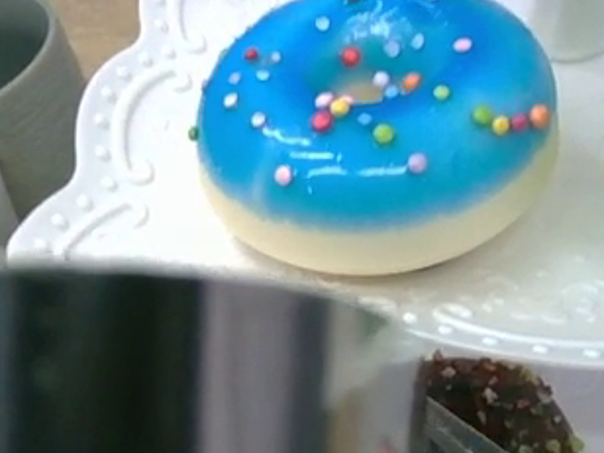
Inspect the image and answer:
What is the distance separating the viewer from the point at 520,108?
14.6 cm

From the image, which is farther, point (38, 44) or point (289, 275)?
point (38, 44)

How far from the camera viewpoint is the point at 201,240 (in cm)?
16.5

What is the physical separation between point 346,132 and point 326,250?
2.0 cm

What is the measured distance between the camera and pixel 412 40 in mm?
158

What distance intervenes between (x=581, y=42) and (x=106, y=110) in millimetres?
102

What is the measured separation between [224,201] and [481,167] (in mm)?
45

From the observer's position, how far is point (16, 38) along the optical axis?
349 mm

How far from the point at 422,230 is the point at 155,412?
8.1 centimetres

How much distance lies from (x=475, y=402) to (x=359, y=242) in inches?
4.51

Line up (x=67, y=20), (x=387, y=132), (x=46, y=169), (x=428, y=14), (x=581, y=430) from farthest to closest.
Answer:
(x=67, y=20)
(x=46, y=169)
(x=581, y=430)
(x=428, y=14)
(x=387, y=132)

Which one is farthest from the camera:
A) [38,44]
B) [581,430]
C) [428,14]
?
[38,44]

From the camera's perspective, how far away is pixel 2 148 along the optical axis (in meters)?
0.292

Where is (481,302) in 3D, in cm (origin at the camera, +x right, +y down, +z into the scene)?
(3.1, 1.4, 15.0)

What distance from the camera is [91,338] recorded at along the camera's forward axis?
0.225 feet

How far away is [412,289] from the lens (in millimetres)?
153

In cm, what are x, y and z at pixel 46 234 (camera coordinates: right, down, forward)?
(-4.9, 0.1, 16.1)

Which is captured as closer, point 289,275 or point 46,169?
point 289,275

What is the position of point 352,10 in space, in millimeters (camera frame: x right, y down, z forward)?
(9, -40, 167)

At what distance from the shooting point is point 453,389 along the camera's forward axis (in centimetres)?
24.4

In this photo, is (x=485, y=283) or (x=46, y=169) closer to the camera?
(x=485, y=283)

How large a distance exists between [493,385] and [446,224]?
4.49 inches

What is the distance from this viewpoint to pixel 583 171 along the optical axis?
174mm
